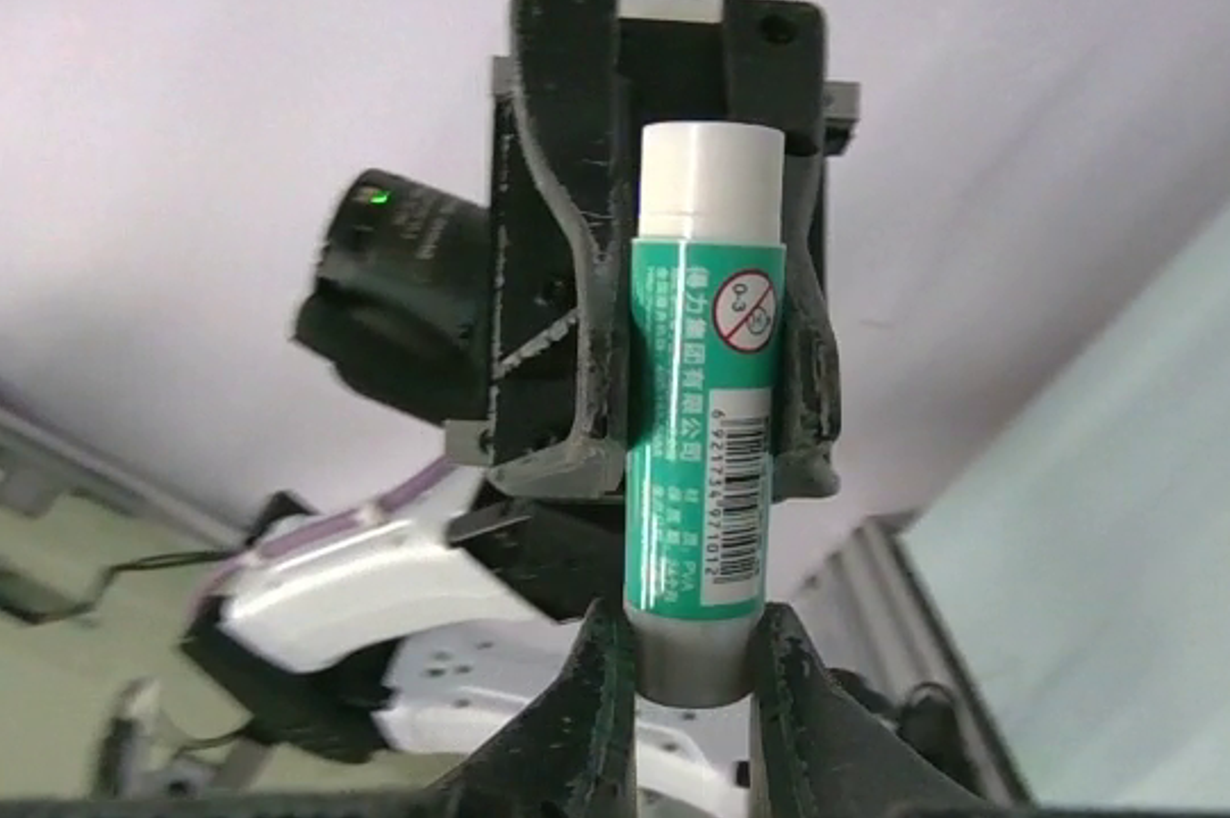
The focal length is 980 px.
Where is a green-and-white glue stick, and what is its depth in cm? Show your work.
Location: (705, 264)
Edges: (634, 414), (771, 417)
Apparent span = sqrt((771 - 634)**2 + (417 - 414)**2) = 137 px
Real span ~ 1.7 cm
Distance from the camera = focal length * real span / apparent span = 980 * 1.7 / 137 = 12.2 cm
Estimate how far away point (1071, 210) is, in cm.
69.4
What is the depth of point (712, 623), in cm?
12.6
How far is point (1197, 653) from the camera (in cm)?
48.6
